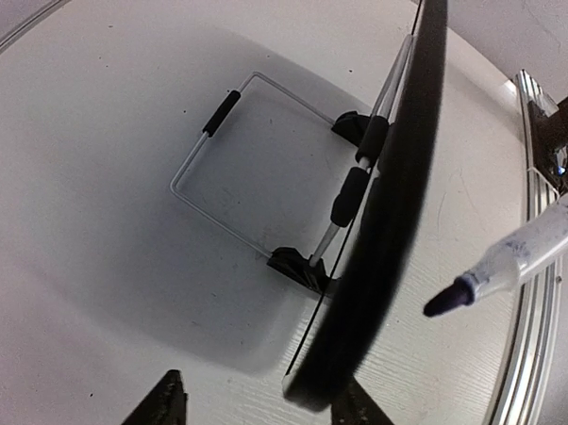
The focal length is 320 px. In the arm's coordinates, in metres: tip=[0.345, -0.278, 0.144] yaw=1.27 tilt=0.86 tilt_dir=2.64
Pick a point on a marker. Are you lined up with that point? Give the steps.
Marker: pixel (530, 249)
Spot straight below the gripper: (219, 361)
Offset right in the image ≈ 0.024 m
Offset up in the image ≈ 0.022 m
Image right, in the arm's axes = (cos(yaw), sin(yaw)) = (cos(1.27), sin(1.27)) = (0.296, 0.955)
Image up, in the arm's axes = (-sin(yaw), cos(yaw)) = (-0.955, 0.296)
Move = offset right × image right + offset up × image up = 0.024 × (0.296, 0.955) + 0.022 × (-0.955, 0.296) = (-0.014, 0.029) m
New position = tip + move = (0.345, -0.278) + (-0.014, 0.029) = (0.331, -0.249) m
Length of the move = √((-0.014)² + 0.029²) = 0.032 m
Lined up (within 0.02 m)? 0.032 ≥ 0.02, so no
